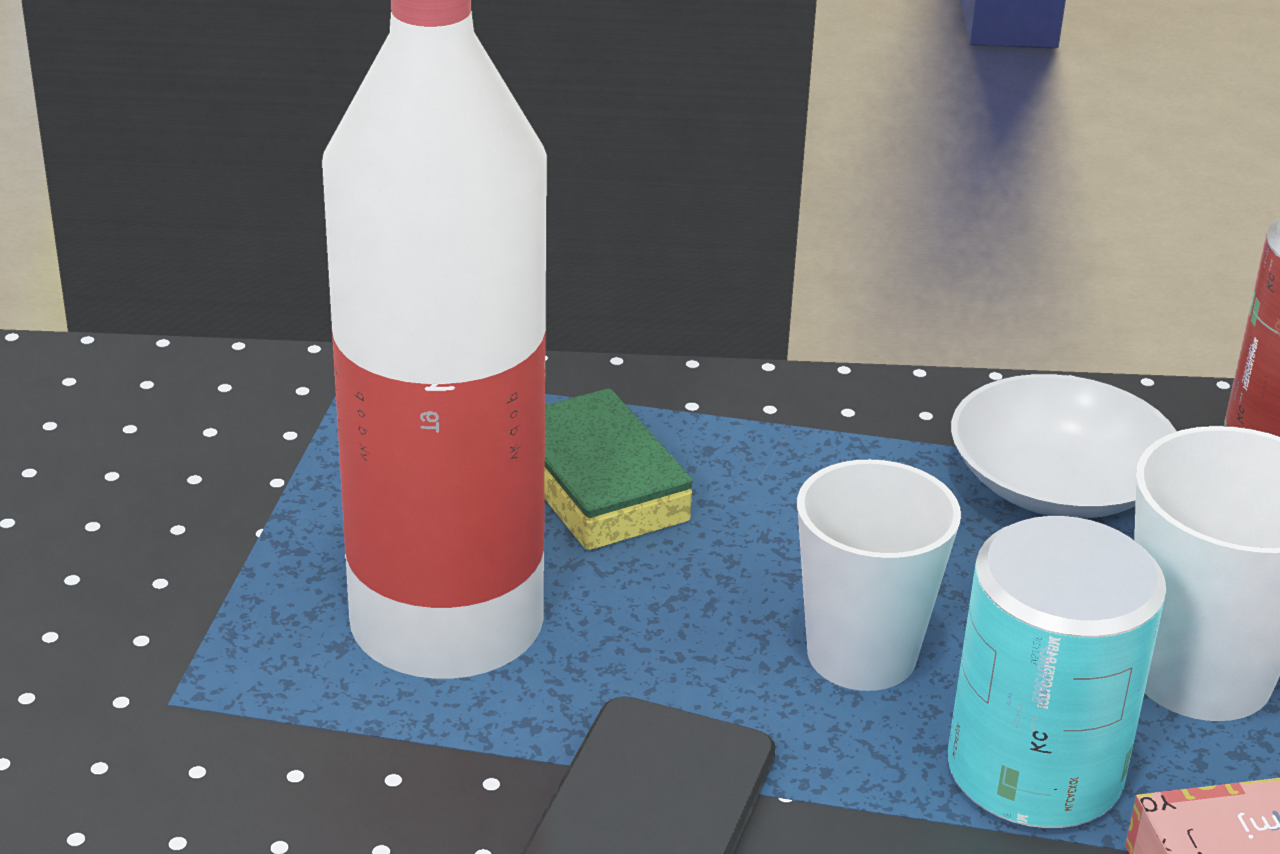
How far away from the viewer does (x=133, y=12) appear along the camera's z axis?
2139 millimetres

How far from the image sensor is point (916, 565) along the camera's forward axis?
90.9 cm

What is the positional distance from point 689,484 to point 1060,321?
1744mm

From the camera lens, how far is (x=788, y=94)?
85.47 inches

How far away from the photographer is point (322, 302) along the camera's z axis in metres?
2.323

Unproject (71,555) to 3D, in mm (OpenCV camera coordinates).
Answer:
(-266, 60, 1020)

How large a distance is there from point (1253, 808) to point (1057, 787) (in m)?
0.076

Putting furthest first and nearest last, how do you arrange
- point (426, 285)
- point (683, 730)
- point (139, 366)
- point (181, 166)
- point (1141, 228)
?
point (1141, 228) → point (181, 166) → point (139, 366) → point (683, 730) → point (426, 285)

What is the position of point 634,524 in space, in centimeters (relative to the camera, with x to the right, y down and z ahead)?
(-0.3, 4.6, 103.6)

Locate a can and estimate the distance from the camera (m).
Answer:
[1054,670], 0.840 m

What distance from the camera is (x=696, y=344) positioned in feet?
7.681

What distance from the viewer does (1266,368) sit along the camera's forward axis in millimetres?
1078

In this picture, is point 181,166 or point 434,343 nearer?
point 434,343

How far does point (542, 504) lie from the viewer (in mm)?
948

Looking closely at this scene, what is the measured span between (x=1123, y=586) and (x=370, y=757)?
0.318m

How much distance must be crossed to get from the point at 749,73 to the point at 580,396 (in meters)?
1.124

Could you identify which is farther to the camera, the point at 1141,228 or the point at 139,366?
the point at 1141,228

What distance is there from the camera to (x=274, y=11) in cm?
213.5
